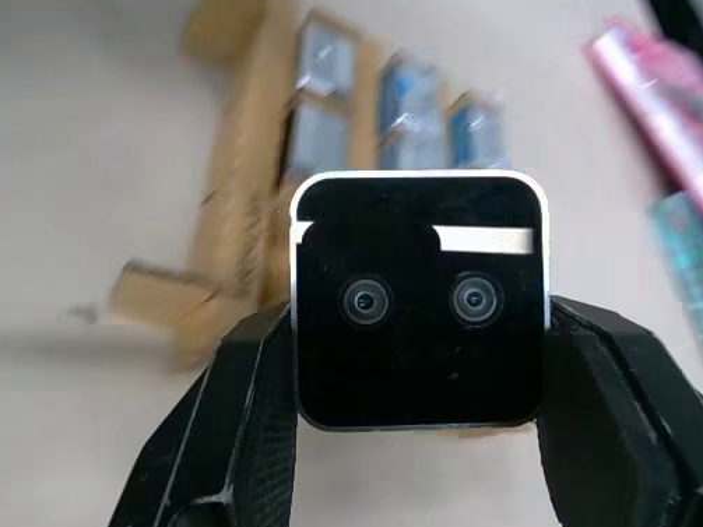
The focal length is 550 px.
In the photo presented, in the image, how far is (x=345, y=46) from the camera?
0.252 m

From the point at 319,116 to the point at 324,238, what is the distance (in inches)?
5.83

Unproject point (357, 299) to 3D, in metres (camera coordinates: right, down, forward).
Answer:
(0.001, 0.006, 0.091)

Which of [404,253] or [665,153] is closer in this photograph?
[404,253]

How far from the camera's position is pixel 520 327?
9.0 centimetres

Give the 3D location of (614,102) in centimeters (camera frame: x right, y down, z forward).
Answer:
(24.0, -14.7, 50.4)

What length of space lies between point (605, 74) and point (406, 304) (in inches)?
19.81

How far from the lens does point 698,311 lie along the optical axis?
0.415m

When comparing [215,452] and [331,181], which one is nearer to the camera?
[215,452]

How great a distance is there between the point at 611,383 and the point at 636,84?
1.587 feet

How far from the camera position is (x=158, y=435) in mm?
66

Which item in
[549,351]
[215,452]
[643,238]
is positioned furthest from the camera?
[643,238]

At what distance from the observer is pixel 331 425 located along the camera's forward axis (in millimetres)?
91

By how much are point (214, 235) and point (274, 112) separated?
6.6 cm

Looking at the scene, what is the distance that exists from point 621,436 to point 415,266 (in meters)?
0.041

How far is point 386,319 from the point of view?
9.1cm

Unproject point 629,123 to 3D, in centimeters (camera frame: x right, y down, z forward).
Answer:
(25.4, -12.8, 50.3)

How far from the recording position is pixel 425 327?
91mm

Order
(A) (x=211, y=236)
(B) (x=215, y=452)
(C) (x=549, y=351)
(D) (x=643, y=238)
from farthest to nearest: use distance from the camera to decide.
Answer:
(D) (x=643, y=238) > (A) (x=211, y=236) > (C) (x=549, y=351) > (B) (x=215, y=452)

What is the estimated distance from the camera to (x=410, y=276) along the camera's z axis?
0.091 metres

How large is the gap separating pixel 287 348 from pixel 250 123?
0.147m

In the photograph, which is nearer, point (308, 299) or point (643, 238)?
point (308, 299)

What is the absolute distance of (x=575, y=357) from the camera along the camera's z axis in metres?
0.077
